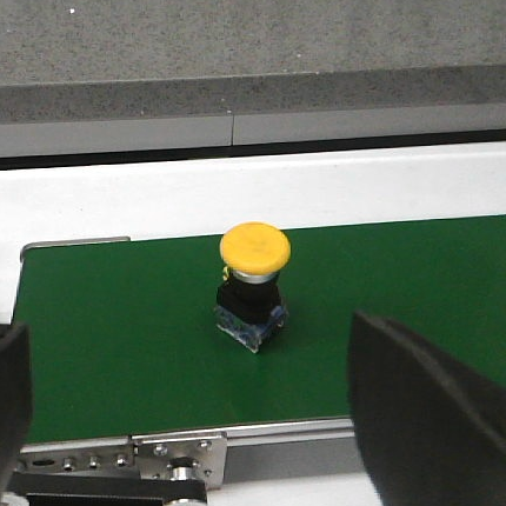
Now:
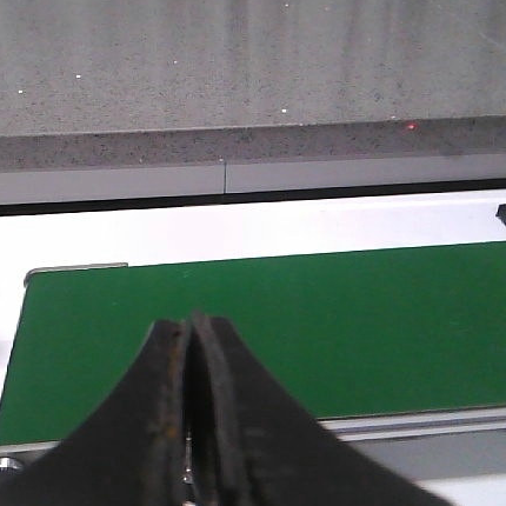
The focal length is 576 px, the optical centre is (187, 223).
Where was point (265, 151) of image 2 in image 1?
[277, 101]
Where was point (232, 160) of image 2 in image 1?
[241, 111]
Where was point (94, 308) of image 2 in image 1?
[95, 291]
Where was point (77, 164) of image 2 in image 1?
[73, 115]
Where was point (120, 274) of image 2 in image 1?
[122, 251]
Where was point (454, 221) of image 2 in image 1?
[477, 178]
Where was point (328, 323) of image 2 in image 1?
[344, 309]
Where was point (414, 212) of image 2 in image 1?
[435, 166]
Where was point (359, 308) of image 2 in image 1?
[377, 292]
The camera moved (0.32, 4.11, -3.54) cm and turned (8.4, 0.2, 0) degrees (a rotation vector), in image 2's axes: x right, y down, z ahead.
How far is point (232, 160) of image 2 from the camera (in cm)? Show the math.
Match in image 1: (241, 111)
Lens distortion: small
Corrected for the turn = (241, 111) rotated by (-8.4, -0.2, 0) degrees = (238, 197)
Shift in y = 197 − 160 = 37 px
Pixels from centre = 197 − 223 = -26 px
Depth = (focal length × move down − pixels from centre × move ahead) / shift = (576 × 4.11 − (-26) × (-3.54)) / 37 = (2367.36 − 92.04) / 37 = 2275.32 / 37 = 61.5 cm
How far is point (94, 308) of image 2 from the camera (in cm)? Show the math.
Match in image 1: (95, 291)
Lens distortion: small
Corrected for the turn = (95, 291) rotated by (-8.4, -0.2, 0) degrees = (90, 379)
Shift in y = 379 − 308 = 71 px
Pixels from centre = 379 − 223 = 156 px
Depth = (focal length × move down − pixels from centre × move ahead) / shift = (576 × 4.11 − 156 × (-3.54)) / 71 = (2367.36 − (-552.24)) / 71 = 2919.6 / 71 = 41.1 cm
